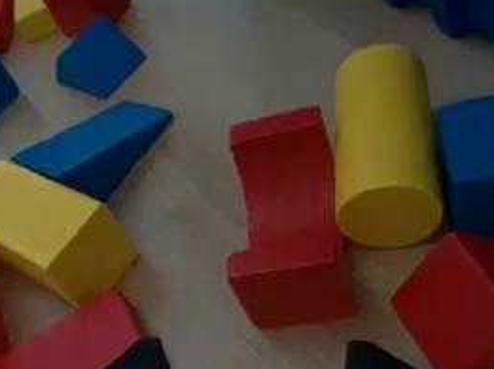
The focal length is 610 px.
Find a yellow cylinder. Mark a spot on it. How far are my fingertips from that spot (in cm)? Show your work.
Where the fingertips would meet: pixel (250, 366), depth: about 10.9 cm
Yellow cylinder: pixel (385, 137), depth: about 17.4 cm
Ahead = object depth - fingertip depth = 17.4 - 10.9 = 6.5 cm
Right of the fingertips: about 4.5 cm
Down from the fingertips: about -5.4 cm
Straight-line distance = sqrt(ahead^2 + right^2 + down^2) = sqrt(6.5^2 + 4.5^2 + (-5.4)^2) = 9.6 cm
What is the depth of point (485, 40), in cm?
22.3
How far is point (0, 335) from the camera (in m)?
0.22
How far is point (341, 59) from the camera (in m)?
0.24
